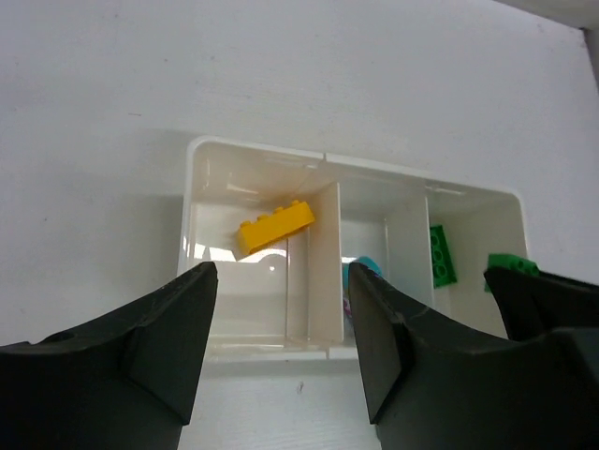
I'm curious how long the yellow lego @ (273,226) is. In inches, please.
Measured along its longest side, the yellow lego @ (273,226) is about 2.7in.
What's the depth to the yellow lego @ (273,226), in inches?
The range from the camera to the yellow lego @ (273,226) is 11.9in.
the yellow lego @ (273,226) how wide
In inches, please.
The breadth of the yellow lego @ (273,226) is about 0.9in.
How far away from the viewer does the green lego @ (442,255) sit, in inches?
In this image, the depth of the green lego @ (442,255) is roughly 15.0in.
